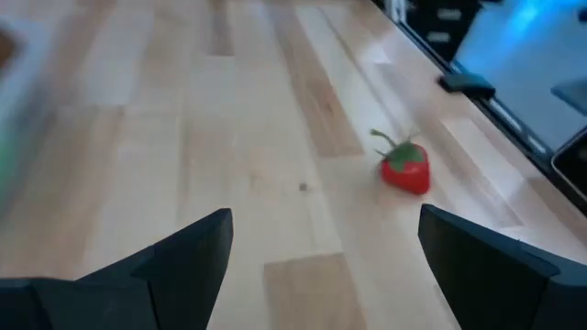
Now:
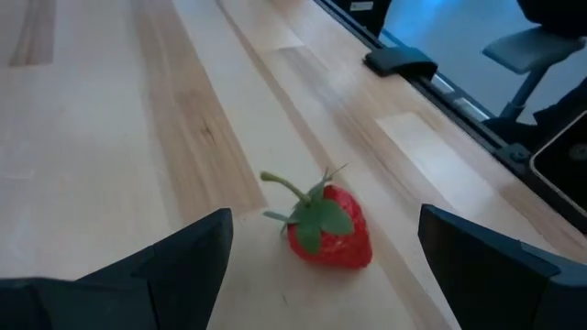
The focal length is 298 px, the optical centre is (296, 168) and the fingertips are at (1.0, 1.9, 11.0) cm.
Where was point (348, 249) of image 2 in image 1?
[419, 173]
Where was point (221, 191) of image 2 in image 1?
[339, 141]
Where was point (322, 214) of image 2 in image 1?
[407, 154]
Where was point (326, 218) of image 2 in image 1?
[409, 156]
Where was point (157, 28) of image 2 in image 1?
[290, 39]
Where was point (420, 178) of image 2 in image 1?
[468, 160]
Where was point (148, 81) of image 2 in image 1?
[289, 72]
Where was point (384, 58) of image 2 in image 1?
[451, 78]
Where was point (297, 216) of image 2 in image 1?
[391, 155]
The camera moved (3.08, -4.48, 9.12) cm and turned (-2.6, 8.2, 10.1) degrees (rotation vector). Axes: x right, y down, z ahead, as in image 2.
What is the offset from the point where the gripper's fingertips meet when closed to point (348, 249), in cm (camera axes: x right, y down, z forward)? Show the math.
In image 1: (419, 173)
Lens distortion: small
Corrected for the turn = (419, 173) rotated by (2.6, -8.2, -10.1) degrees = (370, 143)
Disparity in y = 143 - 249 = -106 px
Pixels from centre = 143 - 168 = -25 px
Depth = (focal length * move down - pixels from centre * move ahead) / disparity = (298 * (-4.48) - (-25) * 9.12) / (-106) = (-1335.04 - (-228)) / (-106) = -1107.04 / (-106) = 10.4 cm
Right of the camera = (x - centre x) * depth / focal length = (348 - 296) * 10.4 / 298 = 1.8 cm
Down from the camera = (y - centre y) * depth / focal length = (249 - 168) * 10.4 / 298 = 2.8 cm
Offset = (right, down, depth) - fingertips = (1.8, 2.8, 10.4) - (1.0, 1.9, 11.0) = (0.8, 0.9, -0.6) cm
Between the fingers? yes
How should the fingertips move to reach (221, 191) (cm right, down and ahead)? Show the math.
In image 1: (339, 141)
Lens distortion: small
Corrected for the turn = (339, 141) rotated by (2.6, -8.2, -10.1) degrees = (290, 124)
Disparity in x = 290 - 221 = 69 px
Pixels from centre = 290 - 296 = -6 px
Depth = (focal length * move right - pixels from centre * move ahead) / disparity = (298 * 3.08 - (-6) * 9.12) / 69 = (917.84 - (-54.72)) / 69 = 972.56 / 69 = 14.1 cm
Right of the camera = (x - centre x) * depth / focal length = (221 - 296) * 14.1 / 298 = -3.5 cm
Down from the camera = (y - centre y) * depth / focal length = (191 - 168) * 14.1 / 298 = 1.1 cm
Offset = (right, down, depth) - fingertips = (-3.5, 1.1, 14.1) - (1.0, 1.9, 11.0) = (-4.5, -0.8, 3.1) cm
Between the fingers? no
